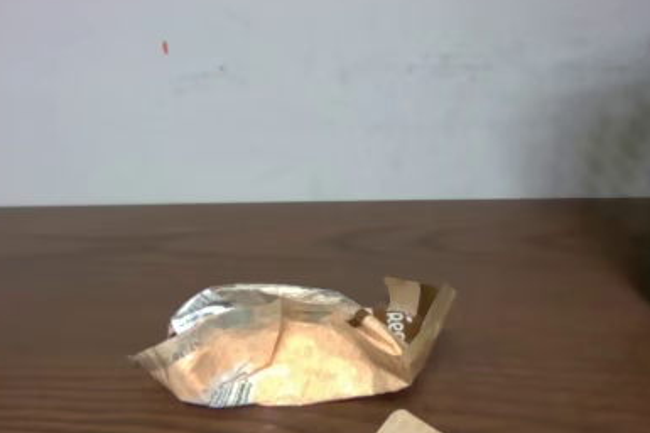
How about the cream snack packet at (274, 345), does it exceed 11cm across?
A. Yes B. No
B
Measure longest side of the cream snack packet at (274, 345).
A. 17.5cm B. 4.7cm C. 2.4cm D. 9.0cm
A
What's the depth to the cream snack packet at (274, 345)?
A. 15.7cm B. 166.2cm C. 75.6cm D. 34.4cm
D
